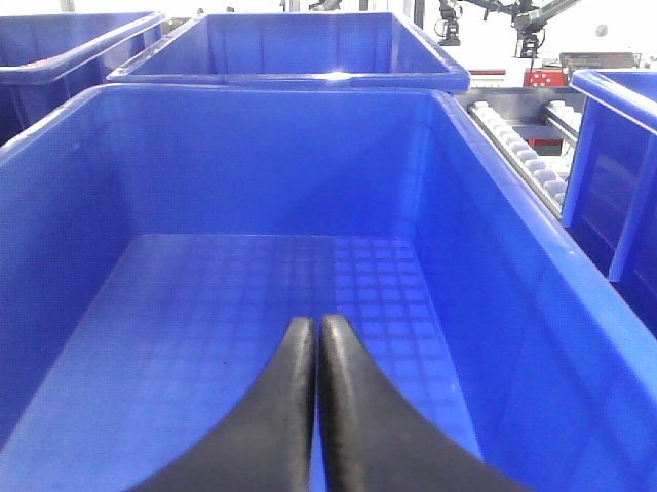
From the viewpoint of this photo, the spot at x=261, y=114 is 48 cm away.
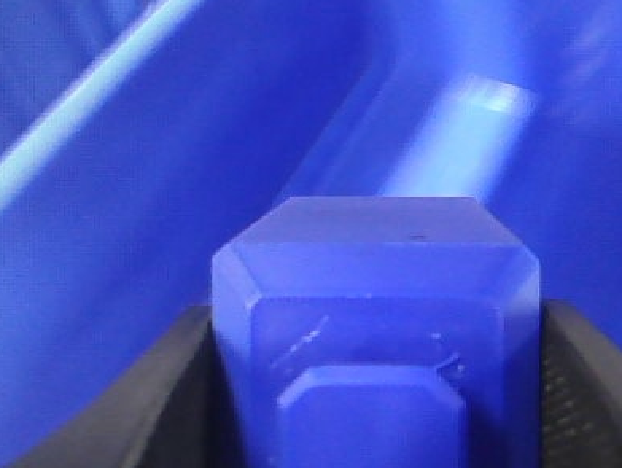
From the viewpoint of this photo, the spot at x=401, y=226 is 13 cm away.
